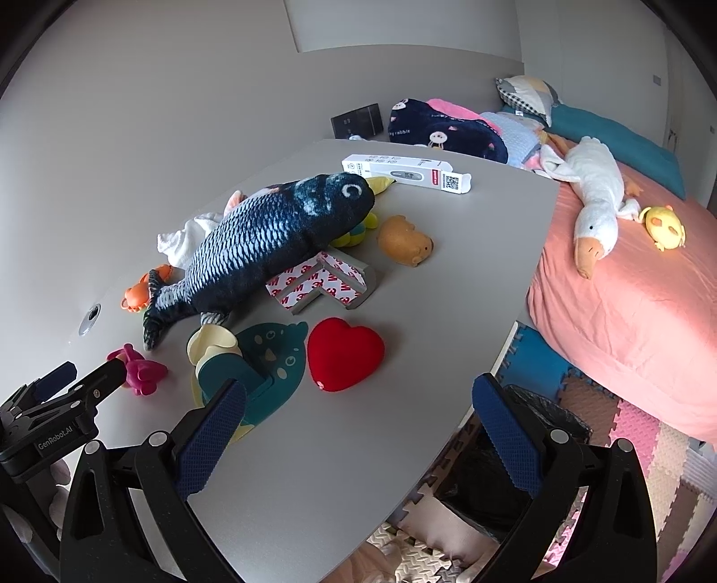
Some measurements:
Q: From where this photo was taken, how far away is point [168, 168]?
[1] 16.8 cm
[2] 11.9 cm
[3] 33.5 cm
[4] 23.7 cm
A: [3]
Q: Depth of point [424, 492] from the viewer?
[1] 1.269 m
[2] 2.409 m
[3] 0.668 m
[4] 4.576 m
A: [3]
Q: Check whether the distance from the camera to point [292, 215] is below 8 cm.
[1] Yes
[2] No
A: [2]
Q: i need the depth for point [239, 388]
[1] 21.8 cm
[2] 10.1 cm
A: [2]
